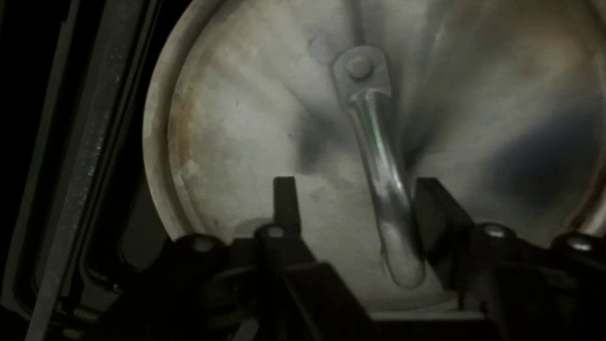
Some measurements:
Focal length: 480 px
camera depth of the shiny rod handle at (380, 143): 16.4 centimeters.
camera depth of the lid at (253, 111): 17.7 centimeters.
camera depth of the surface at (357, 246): 19.3 centimeters.
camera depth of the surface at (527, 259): 12.3 centimeters.
